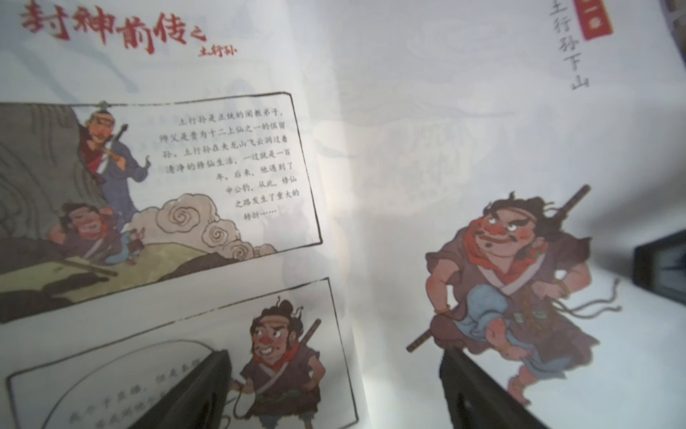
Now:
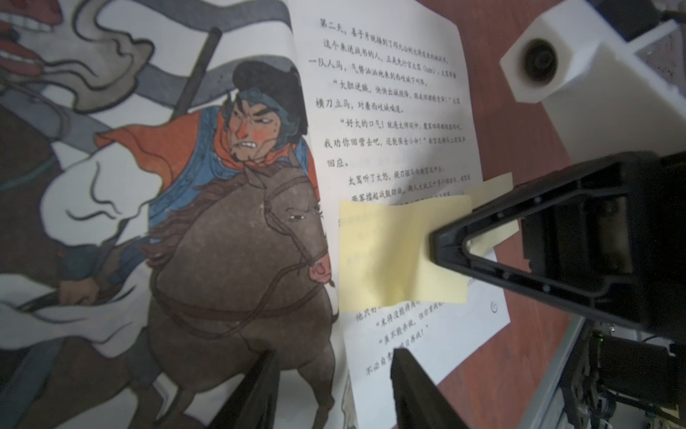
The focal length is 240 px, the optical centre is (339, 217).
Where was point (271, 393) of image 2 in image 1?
on the gripper
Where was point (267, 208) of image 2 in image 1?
moved
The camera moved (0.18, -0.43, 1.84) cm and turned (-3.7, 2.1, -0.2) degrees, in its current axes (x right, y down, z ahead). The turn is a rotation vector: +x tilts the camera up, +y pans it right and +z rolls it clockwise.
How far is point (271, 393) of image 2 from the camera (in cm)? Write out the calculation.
Match in image 1: it moves with the camera, so can't triangulate
Estimated depth ≈ 8.2 cm
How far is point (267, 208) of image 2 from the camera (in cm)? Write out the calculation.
Match in image 1: it moved, so can't triangulate
Estimated depth ≈ 9.5 cm
